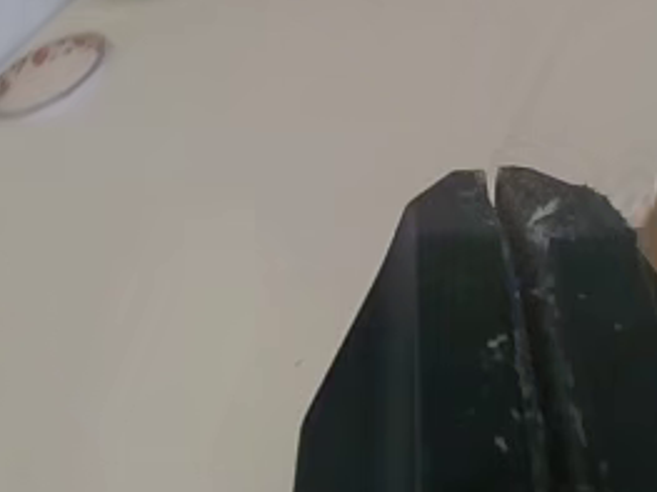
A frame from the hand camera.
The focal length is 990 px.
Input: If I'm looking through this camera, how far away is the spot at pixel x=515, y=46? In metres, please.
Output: About 0.451 meters
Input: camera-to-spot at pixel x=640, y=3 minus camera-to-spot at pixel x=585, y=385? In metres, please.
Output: About 0.369 meters
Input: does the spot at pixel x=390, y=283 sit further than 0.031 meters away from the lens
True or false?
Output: True
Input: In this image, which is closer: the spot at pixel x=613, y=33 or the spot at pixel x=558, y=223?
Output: The spot at pixel x=558, y=223
